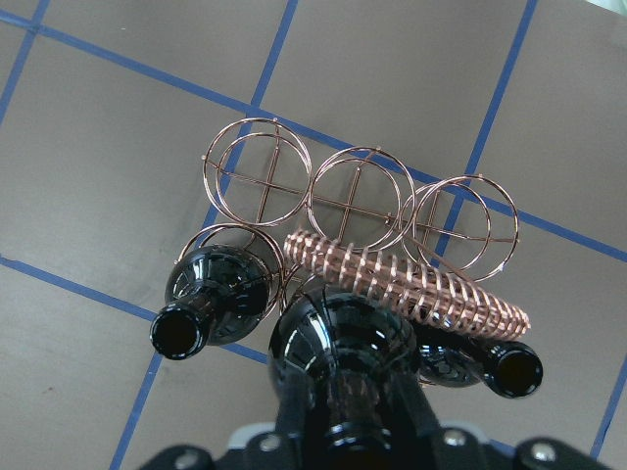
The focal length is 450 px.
Estimate how far from the lens the surface at column 24, row 202 is. Round it.
Answer: Roughly 0.47 m.
Estimate how far from the lens the surface at column 524, row 255 is. Round it.
Answer: Roughly 0.48 m.
Estimate how far from the lens the surface at column 453, row 394 is. Round it.
Answer: Roughly 0.48 m.
Estimate how far from the lens the surface at column 207, row 452 is. Round it.
Answer: Roughly 0.11 m.
Estimate how far from the lens the surface at column 421, row 399 is. Round it.
Answer: Roughly 0.14 m.
Estimate how far from the lens the surface at column 499, row 41 is. Round it.
Answer: Roughly 0.48 m.
